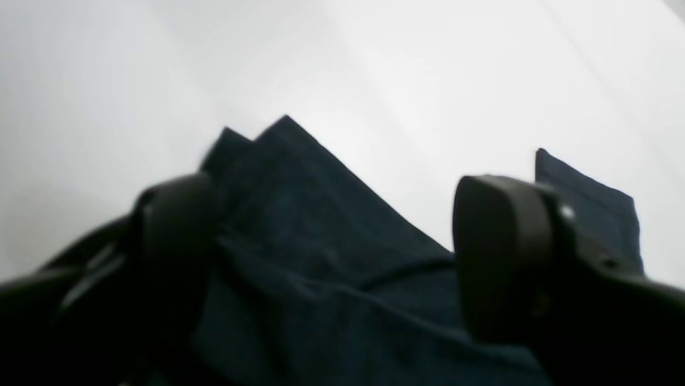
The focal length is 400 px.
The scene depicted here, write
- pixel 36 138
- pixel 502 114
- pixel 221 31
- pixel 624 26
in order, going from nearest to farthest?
pixel 36 138, pixel 221 31, pixel 502 114, pixel 624 26

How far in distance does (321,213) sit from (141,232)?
0.132 meters

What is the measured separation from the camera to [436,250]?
0.720ft

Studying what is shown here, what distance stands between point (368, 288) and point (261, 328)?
0.185 feet

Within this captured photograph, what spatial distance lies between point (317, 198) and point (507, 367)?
139mm

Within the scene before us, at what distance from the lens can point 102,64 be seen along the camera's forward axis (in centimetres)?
18.7

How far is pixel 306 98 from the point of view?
226 mm

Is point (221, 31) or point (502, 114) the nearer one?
point (221, 31)

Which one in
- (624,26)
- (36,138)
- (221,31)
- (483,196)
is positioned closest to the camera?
(483,196)

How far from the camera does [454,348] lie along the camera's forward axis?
0.202 m

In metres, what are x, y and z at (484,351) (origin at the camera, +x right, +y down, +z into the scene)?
(0.077, 0.086, 0.209)

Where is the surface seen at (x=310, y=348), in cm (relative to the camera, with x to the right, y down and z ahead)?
(-1.5, 7.0, 17.4)

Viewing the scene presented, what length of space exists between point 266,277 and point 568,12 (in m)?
0.384

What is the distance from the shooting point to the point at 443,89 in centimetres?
27.5

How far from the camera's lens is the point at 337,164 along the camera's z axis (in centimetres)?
21.7

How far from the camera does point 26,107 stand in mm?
167

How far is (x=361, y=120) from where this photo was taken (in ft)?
0.776

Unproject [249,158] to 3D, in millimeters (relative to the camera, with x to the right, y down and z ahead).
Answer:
(-46, -17, 198)

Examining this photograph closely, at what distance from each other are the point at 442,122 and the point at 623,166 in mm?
185

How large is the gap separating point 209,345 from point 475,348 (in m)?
0.136

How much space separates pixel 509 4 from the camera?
1.144 ft

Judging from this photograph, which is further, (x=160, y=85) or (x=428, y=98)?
(x=428, y=98)
